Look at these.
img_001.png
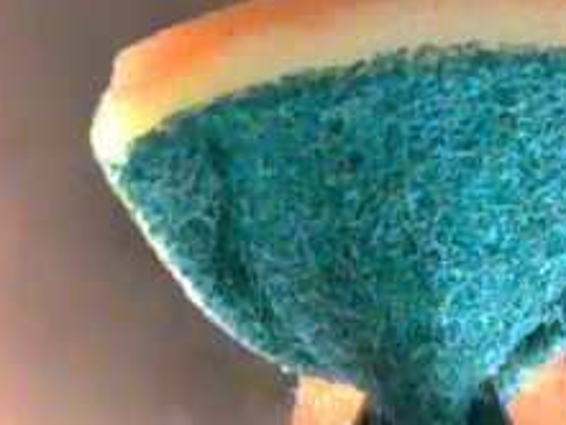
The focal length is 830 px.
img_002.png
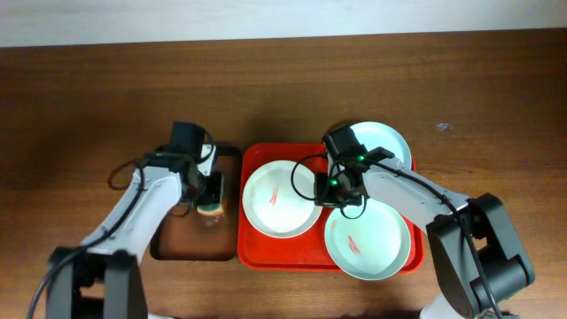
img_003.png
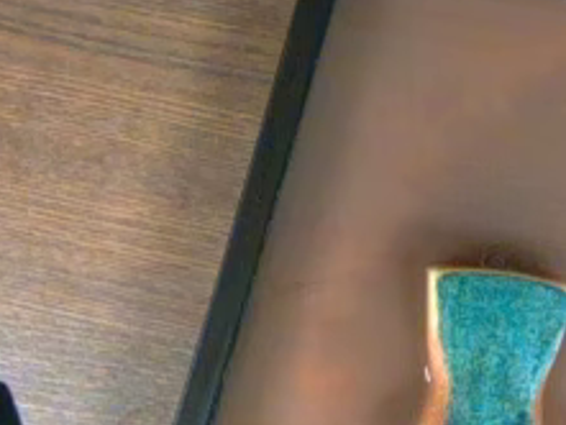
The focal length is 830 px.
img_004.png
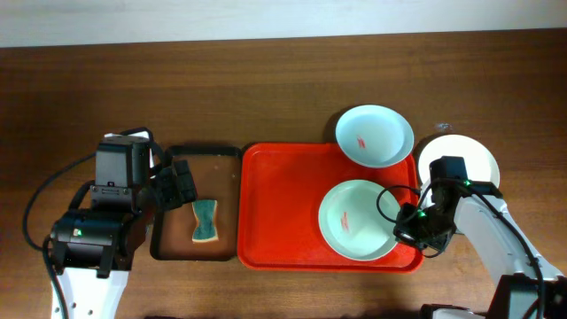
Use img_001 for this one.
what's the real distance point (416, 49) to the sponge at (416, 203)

1.3 centimetres

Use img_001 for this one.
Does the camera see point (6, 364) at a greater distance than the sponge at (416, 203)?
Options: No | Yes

Yes

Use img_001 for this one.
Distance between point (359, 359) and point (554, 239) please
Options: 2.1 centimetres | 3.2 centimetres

2.1 centimetres

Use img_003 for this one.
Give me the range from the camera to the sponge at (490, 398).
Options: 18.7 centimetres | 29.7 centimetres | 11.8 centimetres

29.7 centimetres

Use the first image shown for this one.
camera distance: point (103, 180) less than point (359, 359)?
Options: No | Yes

No

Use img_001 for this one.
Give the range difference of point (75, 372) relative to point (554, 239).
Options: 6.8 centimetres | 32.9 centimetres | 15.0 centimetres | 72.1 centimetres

6.8 centimetres

